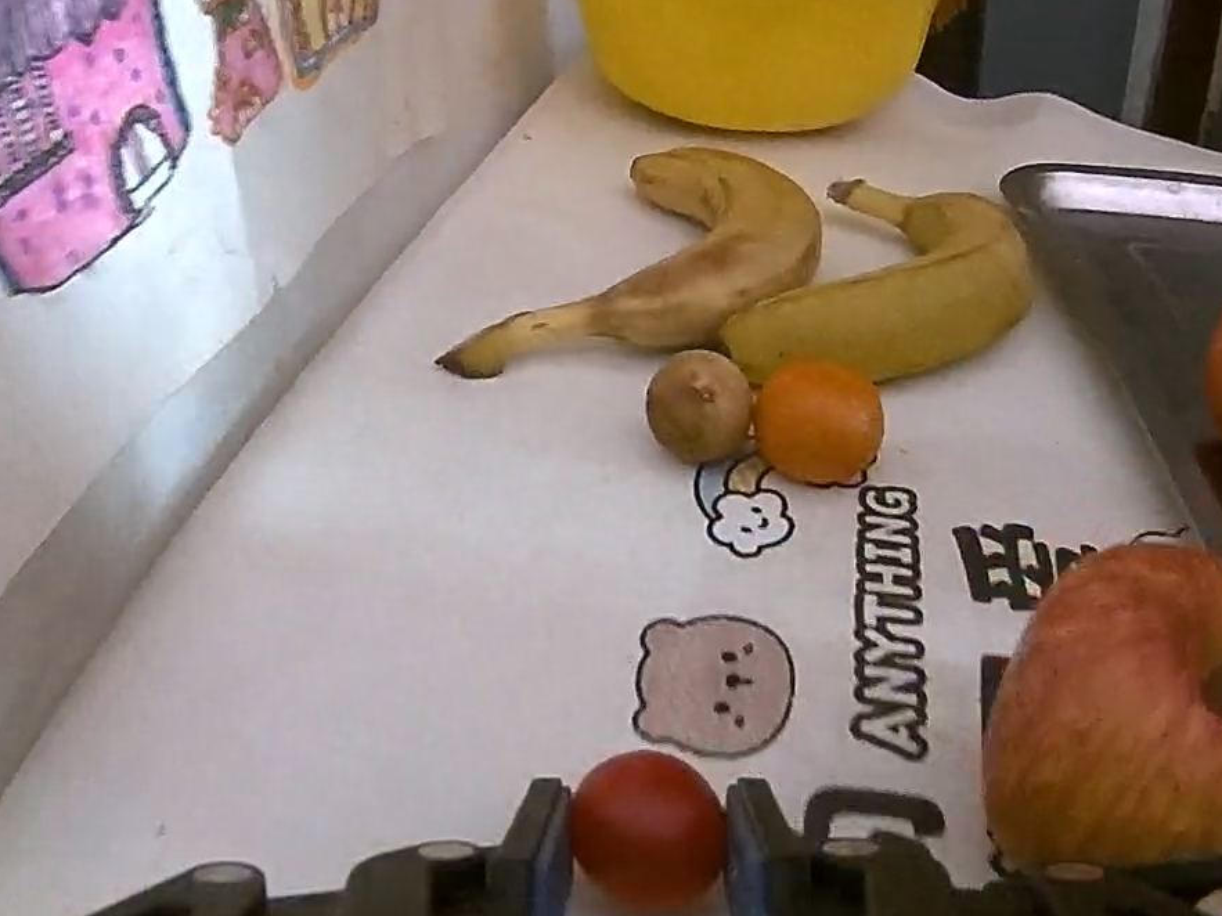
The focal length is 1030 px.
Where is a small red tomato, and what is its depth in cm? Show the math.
Pixel: (646, 828)
Endpoints: (647, 750), (647, 915)
Size in the image = 915 - 750 = 165 px
Physical size ≈ 2.5 cm
Distance from the camera = focal length × physical size / size in the image = 1030 × 2.5 / 165 = 15.6 cm
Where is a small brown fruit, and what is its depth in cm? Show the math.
Pixel: (702, 406)
Endpoints: (699, 350), (699, 464)
Size in the image = 464 - 350 = 114 px
Physical size ≈ 2.8 cm
Distance from the camera = focal length × physical size / size in the image = 1030 × 2.8 / 114 = 25.3 cm
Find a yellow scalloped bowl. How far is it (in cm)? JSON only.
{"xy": [750, 2], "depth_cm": 38.3}
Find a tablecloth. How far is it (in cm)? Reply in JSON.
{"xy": [390, 597], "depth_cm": 22.4}
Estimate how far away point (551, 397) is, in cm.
28.7
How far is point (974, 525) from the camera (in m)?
0.247
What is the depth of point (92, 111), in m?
0.180
